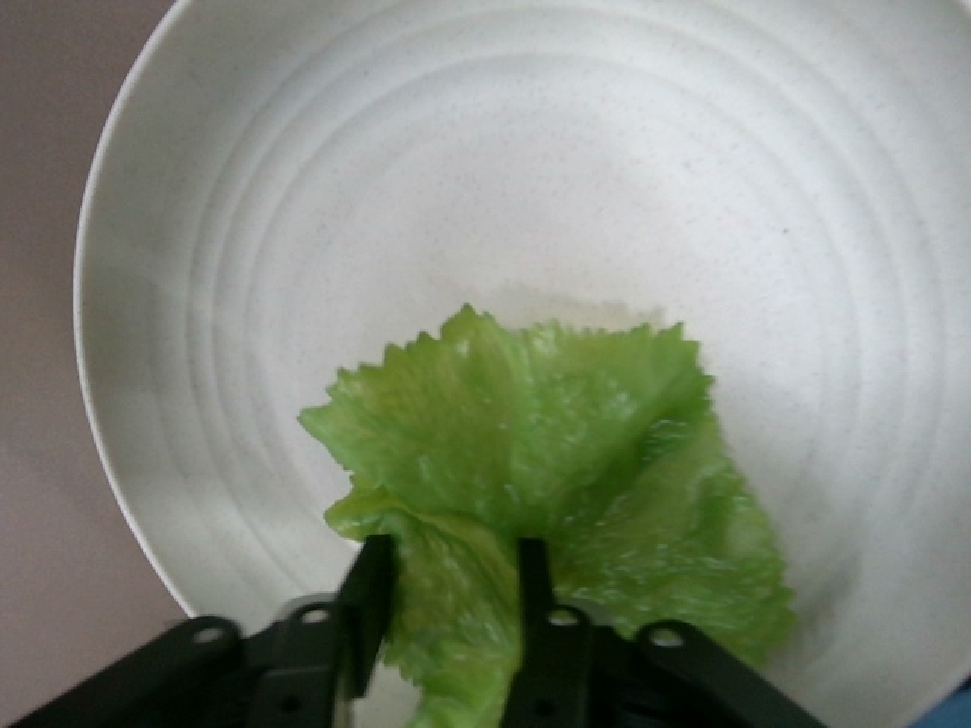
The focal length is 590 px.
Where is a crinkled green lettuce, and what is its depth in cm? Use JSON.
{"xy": [562, 440], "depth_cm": 13.3}
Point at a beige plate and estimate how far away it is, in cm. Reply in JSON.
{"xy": [457, 182], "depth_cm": 14.1}
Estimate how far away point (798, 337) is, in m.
0.13
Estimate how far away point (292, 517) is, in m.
0.17
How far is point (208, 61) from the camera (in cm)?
12.6
